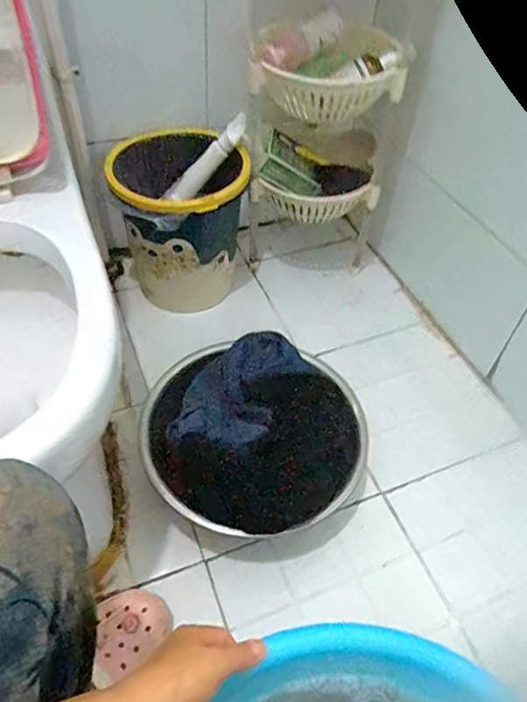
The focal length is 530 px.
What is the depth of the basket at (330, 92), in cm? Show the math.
Opposite edges: (257, 91), (402, 44)
Physical size ≈ 25.3 cm
Size in pixels = √((402 − 257)² + (91 − 44)²) = 152 px
Distance = focal length × physical size ÷ size in pixels = 530 × 25.3 ÷ 152 = 88.2 cm
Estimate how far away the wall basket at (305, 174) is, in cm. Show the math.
Opposite edges: (251, 157), (376, 203)
Physical size ≈ 26.1 cm
Size in pixels = √((376 − 251)² + (203 − 157)²) = 133 px
Distance = focal length × physical size ÷ size in pixels = 530 × 26.1 ÷ 133 = 104.0 cm
